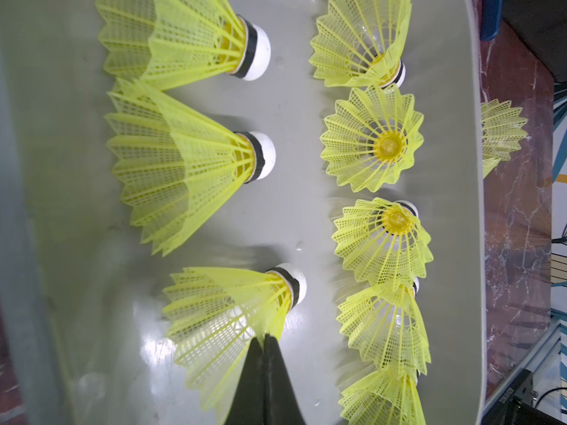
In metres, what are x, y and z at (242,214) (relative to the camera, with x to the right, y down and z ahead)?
(-0.026, 0.001, 0.147)

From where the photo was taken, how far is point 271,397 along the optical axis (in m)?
0.06

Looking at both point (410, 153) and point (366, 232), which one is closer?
point (410, 153)

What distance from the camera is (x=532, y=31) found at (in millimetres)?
382

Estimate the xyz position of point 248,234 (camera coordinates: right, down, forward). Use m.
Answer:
(-0.023, 0.013, 0.150)

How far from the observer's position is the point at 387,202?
182mm

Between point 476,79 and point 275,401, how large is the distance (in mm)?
228

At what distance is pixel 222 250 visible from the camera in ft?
0.46

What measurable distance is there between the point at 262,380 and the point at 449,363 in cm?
22.5

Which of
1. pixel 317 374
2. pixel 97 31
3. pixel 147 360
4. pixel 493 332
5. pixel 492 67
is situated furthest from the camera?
pixel 493 332

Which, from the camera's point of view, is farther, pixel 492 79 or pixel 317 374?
pixel 492 79

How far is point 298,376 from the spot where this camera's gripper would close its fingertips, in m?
0.11

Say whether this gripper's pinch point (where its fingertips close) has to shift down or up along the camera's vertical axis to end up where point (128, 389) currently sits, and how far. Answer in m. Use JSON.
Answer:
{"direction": "down", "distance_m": 0.034}

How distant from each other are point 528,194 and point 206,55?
22.67 inches

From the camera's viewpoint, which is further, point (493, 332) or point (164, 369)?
point (493, 332)

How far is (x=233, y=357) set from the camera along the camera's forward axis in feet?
0.40

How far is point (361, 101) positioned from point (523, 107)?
431mm

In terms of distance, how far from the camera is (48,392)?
5.6cm

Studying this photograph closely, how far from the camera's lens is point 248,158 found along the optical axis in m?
0.12

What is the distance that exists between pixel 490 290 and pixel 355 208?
338 millimetres

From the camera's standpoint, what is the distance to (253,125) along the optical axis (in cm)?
14.8

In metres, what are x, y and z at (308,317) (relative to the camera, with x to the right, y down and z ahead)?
(0.018, 0.074, 0.181)

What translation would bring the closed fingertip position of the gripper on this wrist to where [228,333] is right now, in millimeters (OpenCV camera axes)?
(-20, 7, 23)

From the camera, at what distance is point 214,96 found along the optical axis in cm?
13.4

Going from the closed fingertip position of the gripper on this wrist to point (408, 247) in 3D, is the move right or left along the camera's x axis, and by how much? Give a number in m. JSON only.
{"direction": "right", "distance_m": 0.098}

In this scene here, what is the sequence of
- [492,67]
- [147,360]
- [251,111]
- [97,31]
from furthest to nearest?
[492,67] > [251,111] > [147,360] > [97,31]

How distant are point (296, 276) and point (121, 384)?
0.347 ft
